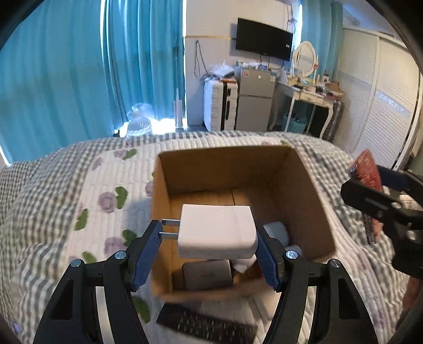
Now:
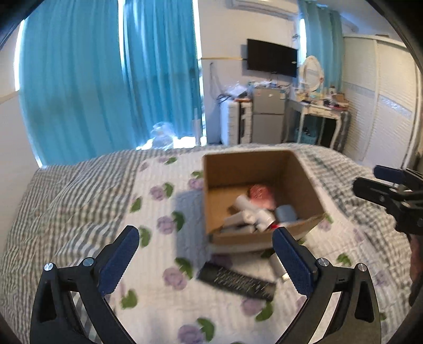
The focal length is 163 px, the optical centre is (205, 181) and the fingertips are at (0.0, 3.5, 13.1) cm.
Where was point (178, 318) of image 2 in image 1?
out of view
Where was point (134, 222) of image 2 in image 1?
[78, 244]
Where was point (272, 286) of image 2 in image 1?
[252, 330]
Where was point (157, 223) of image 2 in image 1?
[105, 247]
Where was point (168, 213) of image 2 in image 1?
[119, 231]
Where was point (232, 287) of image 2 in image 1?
[201, 335]
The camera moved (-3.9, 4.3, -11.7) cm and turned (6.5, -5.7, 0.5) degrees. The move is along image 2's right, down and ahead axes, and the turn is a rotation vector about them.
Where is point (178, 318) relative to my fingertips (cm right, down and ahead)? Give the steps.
Match in image 1: out of view, so can't triangulate
Depth ≈ 19.7 cm
Right of the camera ≈ -4.4 cm
Down from the camera ≈ 22.8 cm
Offset = (right, down, depth) - fingertips = (-4.4, 22.8, 19.7) - (0.0, 3.5, 13.1) = (-4.4, 19.3, 6.6) cm
Would closing now pinch that exact spot? no
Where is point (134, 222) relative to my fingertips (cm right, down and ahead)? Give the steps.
Match in image 1: (78, 244)
Lens distortion: too large to triangulate
Depth ≈ 31.9 cm
Right of the camera ≈ -15.2 cm
Down from the camera ≈ 8.7 cm
Offset = (right, down, depth) - fingertips = (-15.2, 8.7, 31.9) - (0.0, 3.5, 13.1) = (-15.2, 5.2, 18.8) cm
Would closing now pinch that exact spot? no
